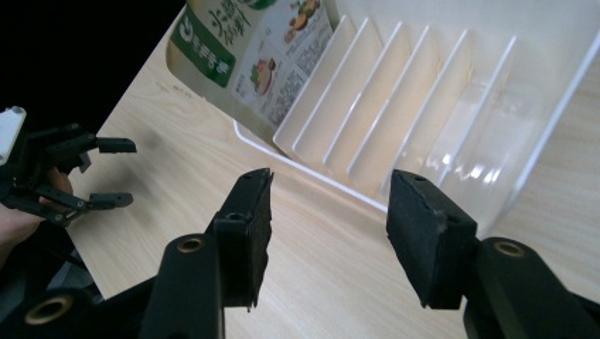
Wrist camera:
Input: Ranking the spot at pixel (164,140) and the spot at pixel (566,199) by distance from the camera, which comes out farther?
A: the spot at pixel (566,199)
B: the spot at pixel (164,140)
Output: B
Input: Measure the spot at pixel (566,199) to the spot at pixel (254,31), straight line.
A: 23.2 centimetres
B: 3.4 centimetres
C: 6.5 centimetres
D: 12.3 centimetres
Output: A
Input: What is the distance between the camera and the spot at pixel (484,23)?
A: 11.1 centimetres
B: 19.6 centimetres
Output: B
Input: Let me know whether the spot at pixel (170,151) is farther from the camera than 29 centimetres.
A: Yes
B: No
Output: A
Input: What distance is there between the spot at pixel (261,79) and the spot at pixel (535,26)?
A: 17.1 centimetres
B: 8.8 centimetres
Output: A
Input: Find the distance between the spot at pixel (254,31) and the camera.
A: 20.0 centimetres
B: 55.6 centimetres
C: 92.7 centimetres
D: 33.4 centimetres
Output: A
